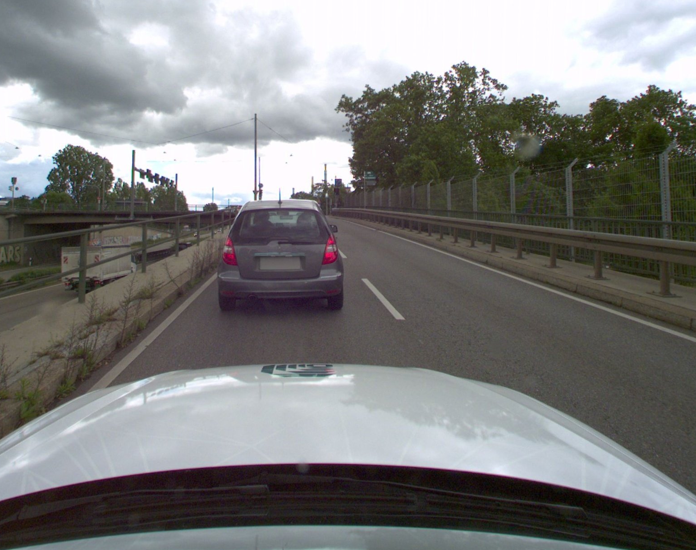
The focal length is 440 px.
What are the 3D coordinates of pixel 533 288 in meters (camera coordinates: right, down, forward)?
(3.16, 0.17, 8.21)

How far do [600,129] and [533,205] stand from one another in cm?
5943

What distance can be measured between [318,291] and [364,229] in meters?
17.6

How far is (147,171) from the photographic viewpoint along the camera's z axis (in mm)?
55511

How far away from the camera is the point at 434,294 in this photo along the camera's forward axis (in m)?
7.60

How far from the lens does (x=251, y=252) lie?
576cm

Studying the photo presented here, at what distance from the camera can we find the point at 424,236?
17.3 meters

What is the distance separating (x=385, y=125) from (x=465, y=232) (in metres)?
20.5

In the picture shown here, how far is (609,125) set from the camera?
2374 inches

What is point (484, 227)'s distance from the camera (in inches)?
489

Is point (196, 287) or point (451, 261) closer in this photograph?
point (196, 287)

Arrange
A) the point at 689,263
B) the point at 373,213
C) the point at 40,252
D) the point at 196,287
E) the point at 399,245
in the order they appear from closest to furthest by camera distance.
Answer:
the point at 689,263
the point at 196,287
the point at 399,245
the point at 373,213
the point at 40,252

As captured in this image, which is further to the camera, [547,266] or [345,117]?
[345,117]

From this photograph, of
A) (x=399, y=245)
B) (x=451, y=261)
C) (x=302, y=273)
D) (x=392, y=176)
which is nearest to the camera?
(x=302, y=273)

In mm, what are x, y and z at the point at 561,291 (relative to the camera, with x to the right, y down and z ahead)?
(3481, 208, 7916)

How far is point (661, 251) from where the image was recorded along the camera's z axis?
685 cm

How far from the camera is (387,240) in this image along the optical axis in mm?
17112

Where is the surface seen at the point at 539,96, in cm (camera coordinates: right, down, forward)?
(2462, -2285, 5717)

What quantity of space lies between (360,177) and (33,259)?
45882 mm

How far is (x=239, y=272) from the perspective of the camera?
19.0 feet

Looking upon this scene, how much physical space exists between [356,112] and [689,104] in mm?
46313

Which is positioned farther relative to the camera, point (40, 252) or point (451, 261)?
point (40, 252)

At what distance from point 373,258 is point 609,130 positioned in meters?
59.6
